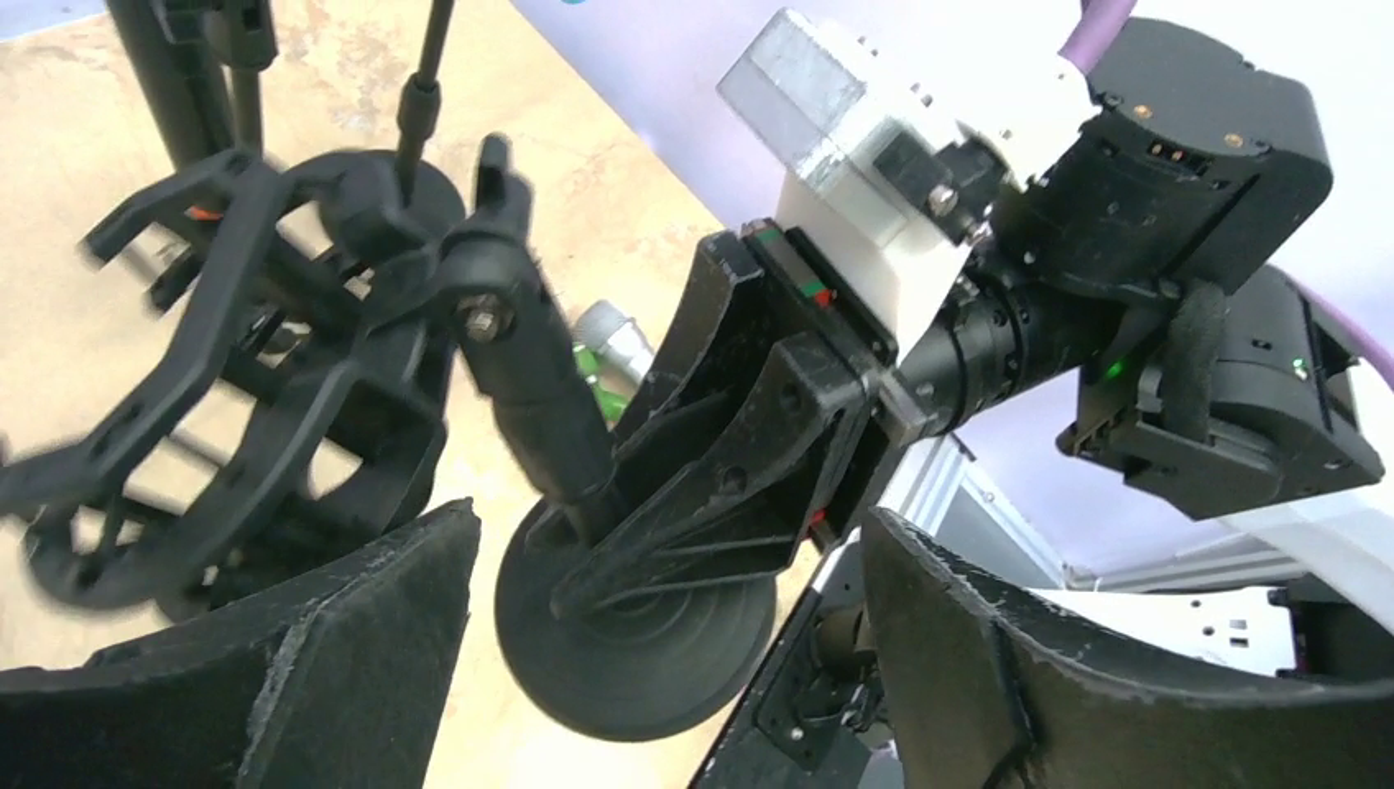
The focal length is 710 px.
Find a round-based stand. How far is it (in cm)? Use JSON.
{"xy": [632, 669], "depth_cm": 25.0}
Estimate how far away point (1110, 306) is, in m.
0.224
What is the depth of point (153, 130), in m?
0.499
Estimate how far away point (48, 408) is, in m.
0.416
